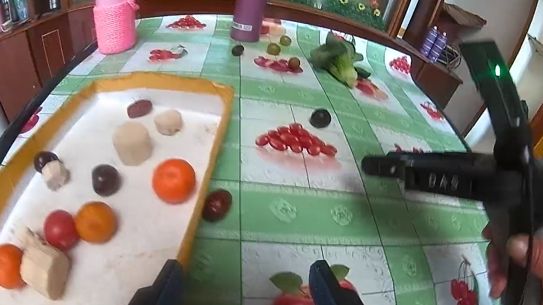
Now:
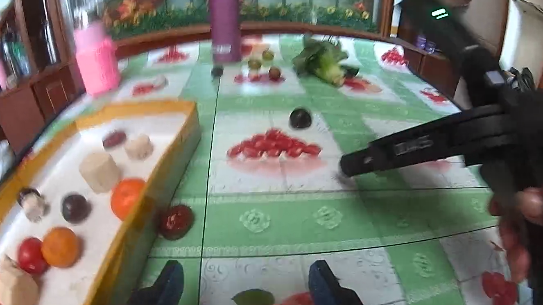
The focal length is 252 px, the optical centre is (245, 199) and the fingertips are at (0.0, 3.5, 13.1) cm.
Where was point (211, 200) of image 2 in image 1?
[244, 187]
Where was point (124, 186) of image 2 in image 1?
[169, 167]
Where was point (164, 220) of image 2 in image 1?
[207, 203]
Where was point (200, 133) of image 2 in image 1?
[229, 117]
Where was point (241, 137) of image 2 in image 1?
[267, 127]
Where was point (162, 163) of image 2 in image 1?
[211, 152]
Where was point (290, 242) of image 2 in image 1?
[312, 234]
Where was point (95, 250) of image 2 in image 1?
[132, 227]
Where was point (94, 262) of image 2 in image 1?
[132, 239]
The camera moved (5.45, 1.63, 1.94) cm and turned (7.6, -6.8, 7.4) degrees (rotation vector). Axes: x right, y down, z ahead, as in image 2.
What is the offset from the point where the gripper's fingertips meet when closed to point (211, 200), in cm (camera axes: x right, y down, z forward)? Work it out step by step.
Same point in image 1: (244, 187)
Lens distortion: small
Without the rotation = (244, 187) rotated by (-7.6, 6.8, -7.4) degrees = (275, 219)
Disparity in x = 275 - 211 = 64 px
Pixels from centre = 275 - 245 = 30 px
Depth = (focal length · move right - pixels from centre · move ahead) / disparity = (252 · 5.45 - 30 · 1.94) / 64 = (1373.4 - 58.2) / 64 = 1315.2 / 64 = 20.6 cm
Right of the camera = (x - centre x) · depth / focal length = (211 - 245) · 20.6 / 252 = -2.8 cm
Down from the camera = (y - centre y) · depth / focal length = (200 - 199) · 20.6 / 252 = 0.1 cm
Offset = (right, down, depth) - fingertips = (-2.8, 0.1, 20.6) - (0.0, 3.5, 13.1) = (-2.8, -3.4, 7.5) cm
If I closed now, would that point be between the fingertips? no
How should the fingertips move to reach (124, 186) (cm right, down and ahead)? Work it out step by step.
Same point in image 1: (169, 167)
Lens distortion: too large to triangulate
Estimated depth ≈ 17.4 cm
Right of the camera ≈ -9.0 cm
Down from the camera ≈ -0.9 cm
Offset = (right, down, depth) - fingertips = (-9.0, -0.9, 17.4) - (0.0, 3.5, 13.1) = (-9.0, -4.4, 4.3) cm
If I closed now, would that point be between the fingertips? no
